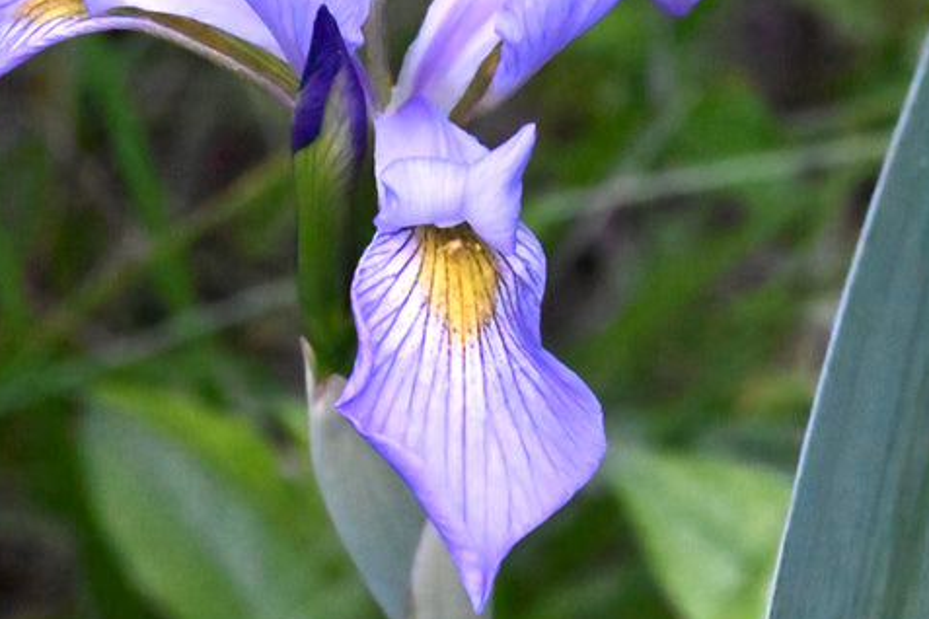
(1) Could you work out the distance between the green bud sheath at pixel x=330, y=191 and the dark purple bud tip at pixel x=330, y=90? Use a full sentence.
Solution: The segment joining the green bud sheath at pixel x=330, y=191 and the dark purple bud tip at pixel x=330, y=90 has a length of 1.0 cm.
(2) camera to the dark purple bud tip at pixel x=330, y=90 distance pls
Use a full sentence.
Solution: The distance between the lens and the dark purple bud tip at pixel x=330, y=90 is 27.4 cm.
(3) I'd like the distance from the camera to the green bud sheath at pixel x=330, y=191. Use a full sentence.
Solution: The picture puts the green bud sheath at pixel x=330, y=191 at a depth of 27.6 cm.
(4) How far away from the viewer does the surface at x=411, y=331 sit? Use a full sentence.
Solution: Measured from the camera, the surface at x=411, y=331 is 26.4 cm away.
